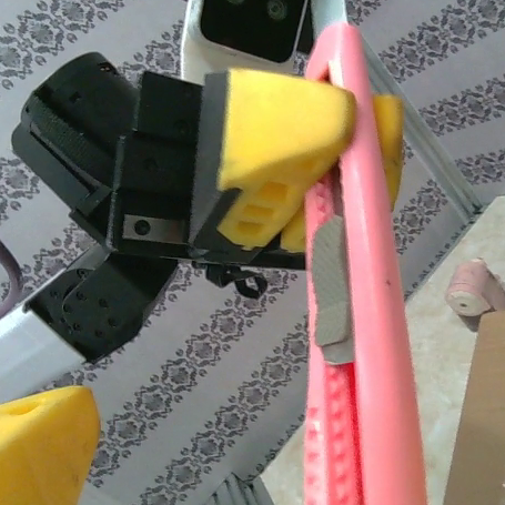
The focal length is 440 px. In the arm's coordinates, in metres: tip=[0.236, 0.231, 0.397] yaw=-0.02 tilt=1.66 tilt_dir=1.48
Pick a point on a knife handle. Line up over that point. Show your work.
Knife handle: at (367, 305)
Going straight down, the gripper lands at: (337, 435)
Gap right in the picture ≈ 0.022 m
Gap up in the picture ≈ 0.007 m
Picture right, in the arm's axes = (cos(yaw), sin(yaw)) = (cos(-0.02), sin(-0.02)) = (1.000, -0.020)
Picture up, in the arm's axes = (-sin(yaw), cos(yaw)) = (0.020, 1.000)
Move = gap right × picture right + gap up × picture up = 0.022 × (1.000, -0.020) + 0.007 × (0.020, 1.000) = (0.022, 0.007) m
Goal = tip + move = (0.236, 0.231) + (0.022, 0.007) = (0.258, 0.238) m
Distance to move = √(0.022² + 0.007²) = 0.023 m
Lined up already (within 0.02 m)? 0.023 ≥ 0.02, so no
